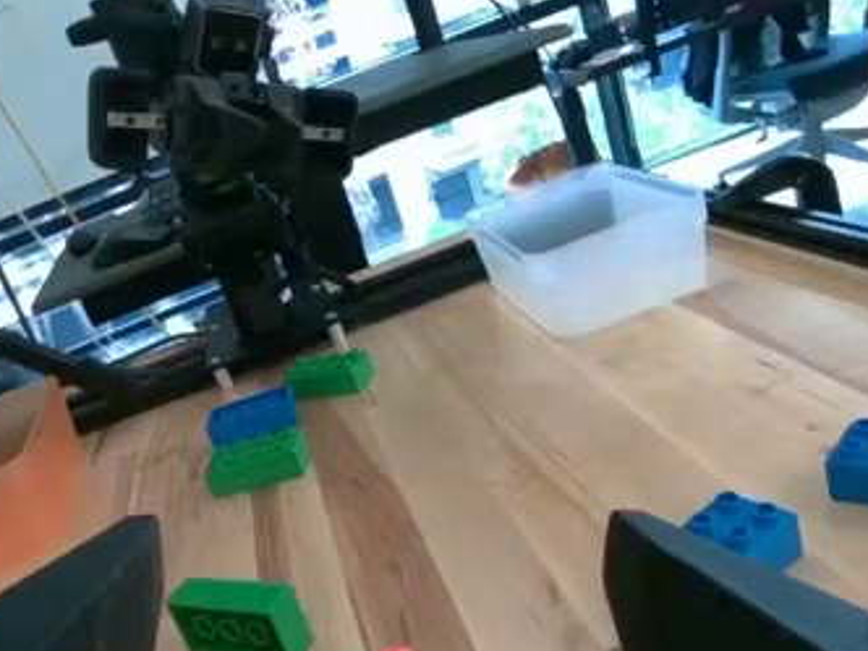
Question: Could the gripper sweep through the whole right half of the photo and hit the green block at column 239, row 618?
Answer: no

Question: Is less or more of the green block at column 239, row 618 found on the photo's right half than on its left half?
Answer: less

